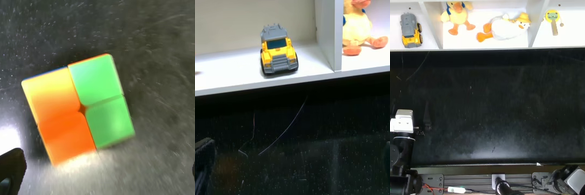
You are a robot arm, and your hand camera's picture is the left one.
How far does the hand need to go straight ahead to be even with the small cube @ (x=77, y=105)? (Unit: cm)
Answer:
2.7
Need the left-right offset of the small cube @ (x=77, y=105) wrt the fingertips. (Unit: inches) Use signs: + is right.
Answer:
-0.9
